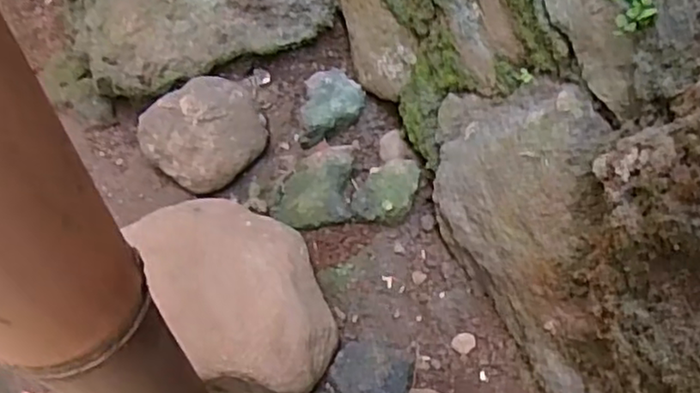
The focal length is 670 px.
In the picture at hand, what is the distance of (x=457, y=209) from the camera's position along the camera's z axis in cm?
64.0

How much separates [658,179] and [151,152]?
57.3cm

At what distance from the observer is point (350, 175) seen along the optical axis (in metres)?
0.746

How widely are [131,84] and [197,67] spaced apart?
0.079m

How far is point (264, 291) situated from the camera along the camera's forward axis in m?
0.601

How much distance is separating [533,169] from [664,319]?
169mm

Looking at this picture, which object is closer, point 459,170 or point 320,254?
point 459,170

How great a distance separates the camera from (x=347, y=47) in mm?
882

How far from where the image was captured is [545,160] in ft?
1.678

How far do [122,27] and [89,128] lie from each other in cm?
13.4

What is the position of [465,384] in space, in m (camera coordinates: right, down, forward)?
(0.108, 0.177, 0.627)

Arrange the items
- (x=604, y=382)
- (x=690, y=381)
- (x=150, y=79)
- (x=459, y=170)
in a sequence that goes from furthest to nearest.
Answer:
(x=150, y=79), (x=459, y=170), (x=604, y=382), (x=690, y=381)

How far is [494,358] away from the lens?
0.631 meters

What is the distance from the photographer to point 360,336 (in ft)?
2.144

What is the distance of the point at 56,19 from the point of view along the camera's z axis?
0.989 m

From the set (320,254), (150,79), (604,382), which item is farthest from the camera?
(150,79)

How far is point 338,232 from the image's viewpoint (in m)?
0.727

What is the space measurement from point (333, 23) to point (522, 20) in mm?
385

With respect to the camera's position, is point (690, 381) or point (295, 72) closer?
point (690, 381)

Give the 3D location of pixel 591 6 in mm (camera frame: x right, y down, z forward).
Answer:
(163, -129, 453)

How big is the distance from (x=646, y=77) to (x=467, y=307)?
318 mm

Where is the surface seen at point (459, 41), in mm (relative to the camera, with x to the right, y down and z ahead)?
(101, -144, 625)

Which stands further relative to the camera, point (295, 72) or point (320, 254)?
point (295, 72)
